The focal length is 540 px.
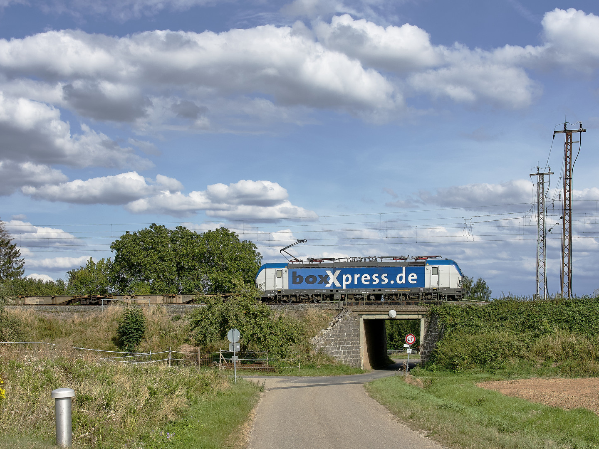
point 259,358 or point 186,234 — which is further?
point 186,234

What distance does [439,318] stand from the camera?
35.2m

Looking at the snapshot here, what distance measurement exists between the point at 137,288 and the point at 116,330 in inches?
949

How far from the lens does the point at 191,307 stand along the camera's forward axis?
1734 inches

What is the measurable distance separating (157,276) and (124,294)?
4.92 metres

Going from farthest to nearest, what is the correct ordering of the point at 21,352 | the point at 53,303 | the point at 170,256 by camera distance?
the point at 170,256 > the point at 53,303 > the point at 21,352

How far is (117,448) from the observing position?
911 centimetres

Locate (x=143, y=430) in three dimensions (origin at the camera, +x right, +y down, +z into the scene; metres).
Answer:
(-3.09, 4.08, 10.60)

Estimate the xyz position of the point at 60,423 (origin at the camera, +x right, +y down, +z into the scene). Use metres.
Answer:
(-3.41, 2.85, 7.60)

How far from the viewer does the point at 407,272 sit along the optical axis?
47058mm

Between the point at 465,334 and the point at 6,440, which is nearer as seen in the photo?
the point at 6,440

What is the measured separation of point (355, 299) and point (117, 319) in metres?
20.0

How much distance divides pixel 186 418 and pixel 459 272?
37.1 metres

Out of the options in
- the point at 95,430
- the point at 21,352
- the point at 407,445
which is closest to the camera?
the point at 95,430

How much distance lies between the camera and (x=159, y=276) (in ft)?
218

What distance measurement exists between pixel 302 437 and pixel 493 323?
2327cm

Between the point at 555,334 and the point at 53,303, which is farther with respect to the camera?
the point at 53,303

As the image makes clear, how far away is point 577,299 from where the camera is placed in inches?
1287

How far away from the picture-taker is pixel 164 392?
13.6 m

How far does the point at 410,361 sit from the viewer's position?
6160cm

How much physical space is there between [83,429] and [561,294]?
35593 millimetres

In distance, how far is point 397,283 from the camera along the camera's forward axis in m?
47.1

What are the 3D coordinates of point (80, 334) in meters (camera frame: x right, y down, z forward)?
(-17.00, 8.57, 41.50)
